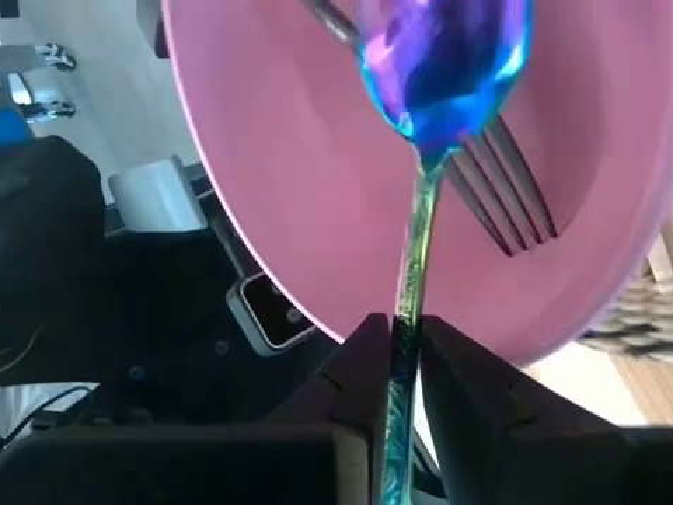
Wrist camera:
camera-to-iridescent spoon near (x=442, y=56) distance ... 9.4 centimetres
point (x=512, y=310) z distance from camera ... 11.7 centimetres
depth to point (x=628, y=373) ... 15.8 centimetres
